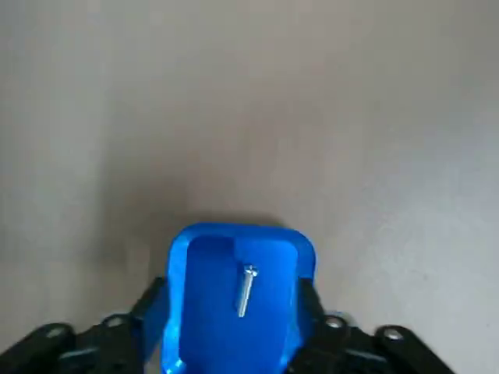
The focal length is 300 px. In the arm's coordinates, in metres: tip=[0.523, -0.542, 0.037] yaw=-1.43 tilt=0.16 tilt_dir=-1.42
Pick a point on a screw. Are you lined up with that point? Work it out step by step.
Screw: at (250, 270)
Spot straight below the gripper: (230, 269)
Gap right in the picture ≈ 0.012 m
Gap up in the picture ≈ 0.000 m
Picture right, in the arm's axes = (cos(yaw), sin(yaw)) = (cos(-1.43), sin(-1.43)) = (0.140, -0.990)
Picture up, in the arm's axes = (-sin(yaw), cos(yaw)) = (0.990, 0.140)
Move = gap right * picture right + gap up * picture up = 0.012 * (0.140, -0.990) + 0.000 * (0.990, 0.140) = (0.002, -0.012) m
Goal = tip + move = (0.523, -0.542) + (0.002, -0.012) = (0.525, -0.554) m
Distance to move = sqrt(0.002^2 + (-0.012)^2) = 0.012 m
Lined up (within 0.02 m)? 0.012 < 0.02, so yes
